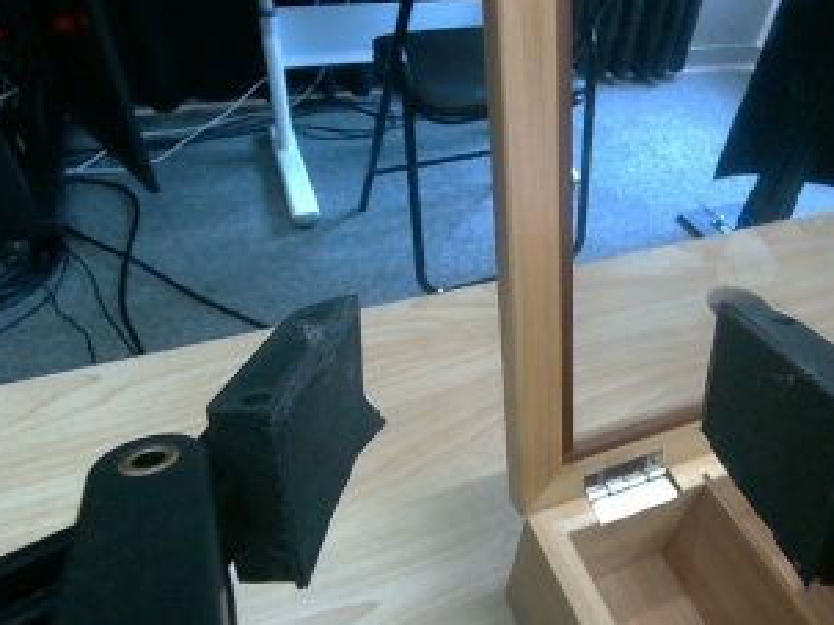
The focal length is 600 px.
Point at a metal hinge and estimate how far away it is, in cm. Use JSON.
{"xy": [634, 485], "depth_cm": 24.7}
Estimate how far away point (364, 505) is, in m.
0.308
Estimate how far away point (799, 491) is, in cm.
7.7
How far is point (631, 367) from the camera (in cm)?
23.9
